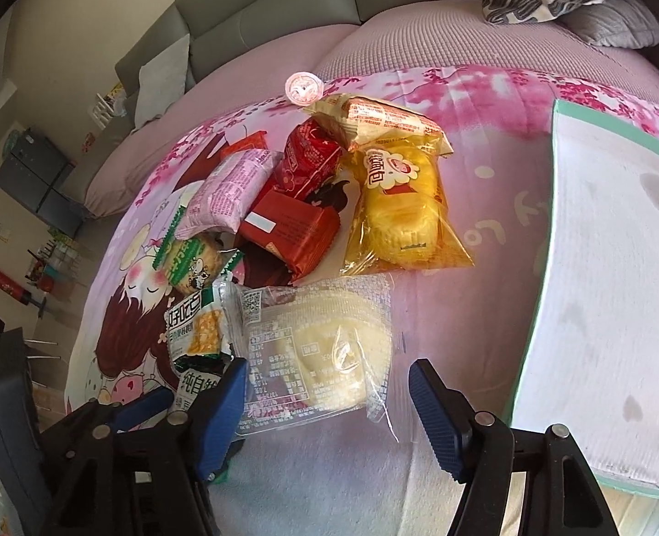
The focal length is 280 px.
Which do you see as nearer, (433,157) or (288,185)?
(433,157)

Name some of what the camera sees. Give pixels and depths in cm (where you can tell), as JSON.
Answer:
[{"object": "yellow cake packet", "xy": [401, 211], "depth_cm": 12.8}, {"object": "clear bread packet", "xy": [318, 353]}, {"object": "jelly cup", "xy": [303, 88], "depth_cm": 29.7}]

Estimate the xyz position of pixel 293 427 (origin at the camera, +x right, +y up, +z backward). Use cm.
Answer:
(-2.0, -8.7, -13.6)

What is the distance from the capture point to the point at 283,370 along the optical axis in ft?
0.33

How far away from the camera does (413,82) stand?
0.25 meters

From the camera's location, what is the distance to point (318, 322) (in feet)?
0.35

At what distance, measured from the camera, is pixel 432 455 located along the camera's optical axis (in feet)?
0.34

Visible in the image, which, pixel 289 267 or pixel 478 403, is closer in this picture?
pixel 478 403

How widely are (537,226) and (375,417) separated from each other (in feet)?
0.46

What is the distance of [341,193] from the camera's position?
0.673 ft

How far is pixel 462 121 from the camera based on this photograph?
0.636ft

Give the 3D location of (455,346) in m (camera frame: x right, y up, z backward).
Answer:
(0.062, -0.037, -0.124)

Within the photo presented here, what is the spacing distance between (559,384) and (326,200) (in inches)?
7.51

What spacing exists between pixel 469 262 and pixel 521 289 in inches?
1.29

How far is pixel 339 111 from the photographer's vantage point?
156 mm

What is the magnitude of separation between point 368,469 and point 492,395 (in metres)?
0.07

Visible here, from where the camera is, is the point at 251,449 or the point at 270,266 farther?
the point at 270,266

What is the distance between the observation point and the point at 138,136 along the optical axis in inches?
34.56
